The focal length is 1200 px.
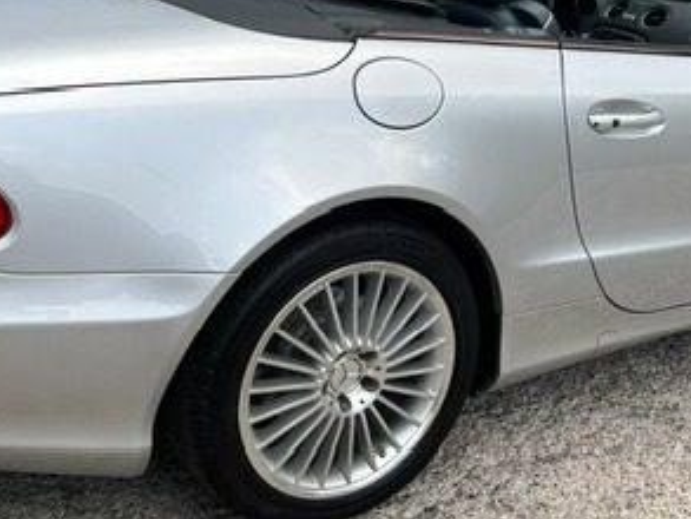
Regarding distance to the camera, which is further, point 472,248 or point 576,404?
point 576,404

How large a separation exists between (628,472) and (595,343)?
0.31 meters

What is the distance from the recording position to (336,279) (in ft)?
7.84

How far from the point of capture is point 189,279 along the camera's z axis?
2.19 m

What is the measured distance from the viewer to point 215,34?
233cm

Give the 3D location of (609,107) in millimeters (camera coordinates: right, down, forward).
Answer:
(591, -340, 2653)

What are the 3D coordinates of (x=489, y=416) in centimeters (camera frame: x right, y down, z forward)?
(37, 40, 310)

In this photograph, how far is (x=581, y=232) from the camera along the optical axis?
2682 millimetres

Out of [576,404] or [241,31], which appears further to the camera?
[576,404]

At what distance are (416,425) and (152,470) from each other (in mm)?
622

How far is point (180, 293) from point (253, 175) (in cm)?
25

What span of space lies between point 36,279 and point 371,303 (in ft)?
2.27

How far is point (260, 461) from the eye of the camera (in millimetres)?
2457

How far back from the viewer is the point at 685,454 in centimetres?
294

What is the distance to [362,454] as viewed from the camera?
8.61 ft

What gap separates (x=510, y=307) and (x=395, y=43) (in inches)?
25.4

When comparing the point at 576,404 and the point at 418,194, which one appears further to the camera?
the point at 576,404

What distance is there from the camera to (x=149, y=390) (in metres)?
2.26

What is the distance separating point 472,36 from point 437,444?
909 millimetres

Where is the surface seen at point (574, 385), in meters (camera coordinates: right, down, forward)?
(0.62, 0.34, 3.26)

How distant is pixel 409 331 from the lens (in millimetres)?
2555
